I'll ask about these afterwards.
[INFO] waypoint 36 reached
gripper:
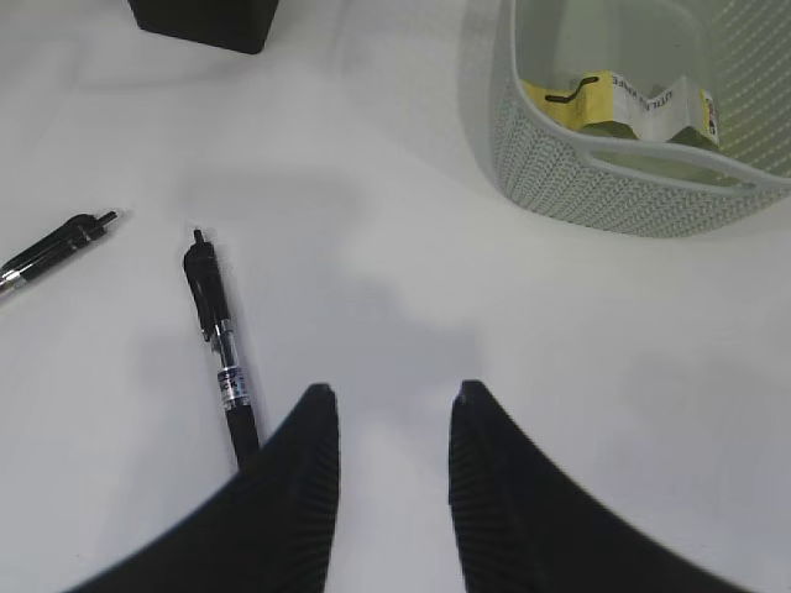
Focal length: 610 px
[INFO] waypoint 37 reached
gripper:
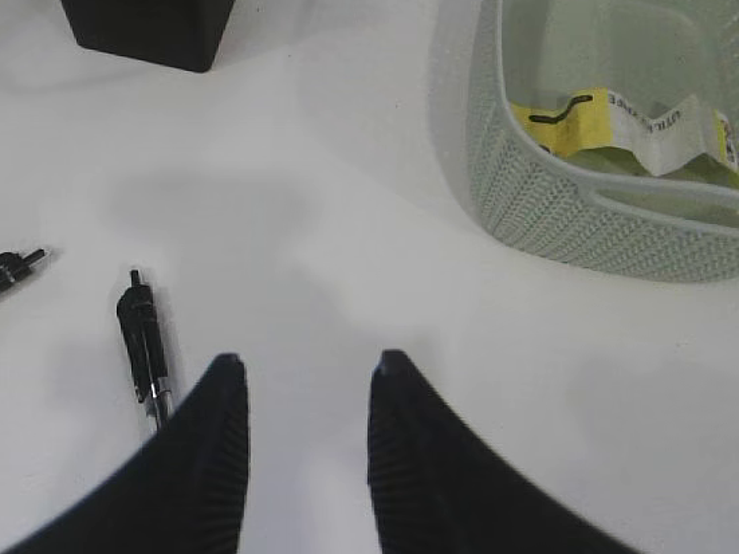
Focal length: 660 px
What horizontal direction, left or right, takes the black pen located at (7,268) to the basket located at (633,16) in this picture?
right
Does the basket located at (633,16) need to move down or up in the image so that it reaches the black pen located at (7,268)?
down
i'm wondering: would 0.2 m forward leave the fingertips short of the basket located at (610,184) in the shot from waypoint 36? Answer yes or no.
no
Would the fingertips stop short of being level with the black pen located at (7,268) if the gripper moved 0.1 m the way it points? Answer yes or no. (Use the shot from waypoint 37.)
yes
